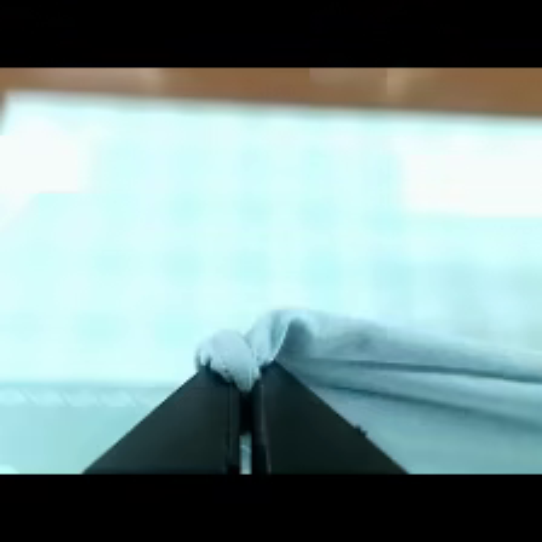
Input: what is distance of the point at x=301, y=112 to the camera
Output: 68.0 cm.
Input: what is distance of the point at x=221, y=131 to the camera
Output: 66.3 cm.
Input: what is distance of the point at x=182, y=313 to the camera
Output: 57.2 cm.
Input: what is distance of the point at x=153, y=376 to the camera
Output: 54.5 cm.
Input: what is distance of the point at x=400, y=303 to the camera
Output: 58.9 cm.
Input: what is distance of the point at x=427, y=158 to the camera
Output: 66.2 cm.
